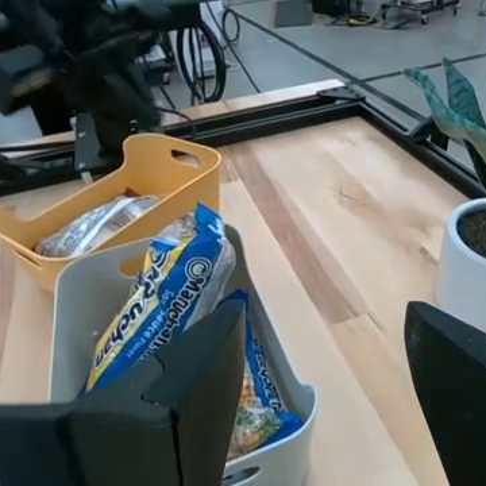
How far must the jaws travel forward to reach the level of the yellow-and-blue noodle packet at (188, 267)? About 14.0 cm
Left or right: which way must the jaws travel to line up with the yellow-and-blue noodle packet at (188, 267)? Left
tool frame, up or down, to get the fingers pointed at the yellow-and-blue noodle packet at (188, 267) Down
